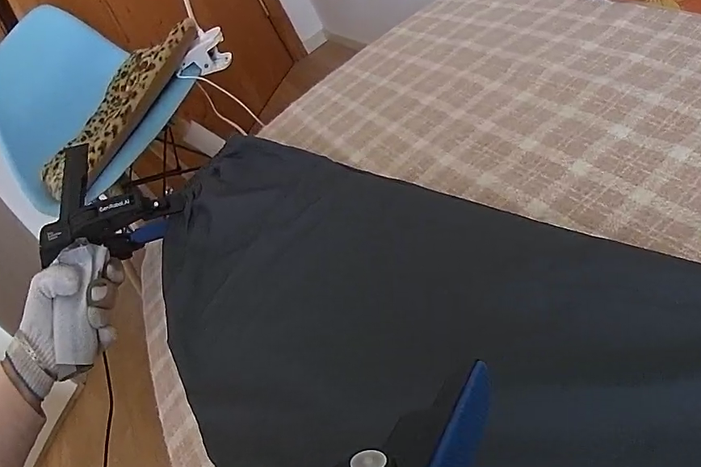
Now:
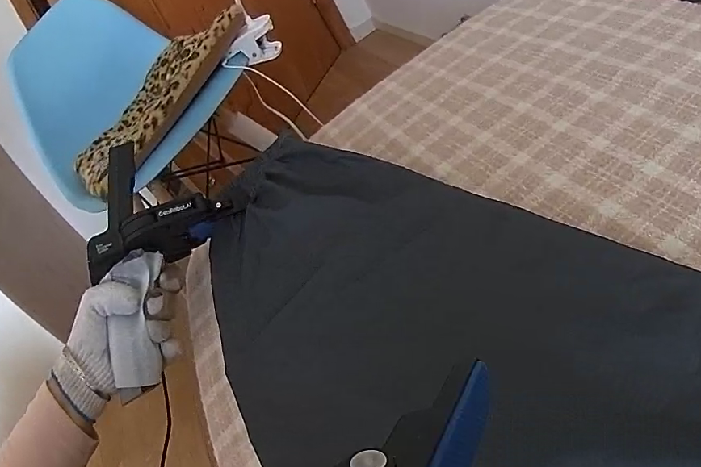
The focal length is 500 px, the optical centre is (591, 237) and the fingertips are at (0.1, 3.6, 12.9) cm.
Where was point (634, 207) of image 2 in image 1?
[507, 177]
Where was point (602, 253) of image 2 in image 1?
[473, 216]
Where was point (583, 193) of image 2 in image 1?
[467, 168]
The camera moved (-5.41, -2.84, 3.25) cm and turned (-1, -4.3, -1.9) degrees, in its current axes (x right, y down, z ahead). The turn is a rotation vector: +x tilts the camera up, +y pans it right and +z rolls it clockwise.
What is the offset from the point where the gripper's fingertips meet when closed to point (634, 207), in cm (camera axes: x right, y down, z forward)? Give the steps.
Match in image 1: (507, 177)
Lens distortion: small
Without the rotation = (507, 177) rotated by (1, 4.3, 1.9) degrees = (547, 167)
Shift in x = 547 - 634 = -87 px
Pixels from centre = 547 - 591 = -44 px
Depth = (focal length * move right - pixels from centre * move ahead) / shift = (500 * (-5.41) - (-44) * 3.25) / (-87) = (-2705 - (-143)) / (-87) = -2562 / (-87) = 29.4 cm
Right of the camera = (x - centre x) * depth / focal length = (634 - 591) * 29.4 / 500 = 2.5 cm
Down from the camera = (y - centre y) * depth / focal length = (207 - 237) * 29.4 / 500 = -1.8 cm
From the fingertips = (right, down, depth) - fingertips = (2.5, -1.8, 29.4) - (0.1, 3.6, 12.9) = (2.4, -5.4, 16.5) cm
Between the fingers? no
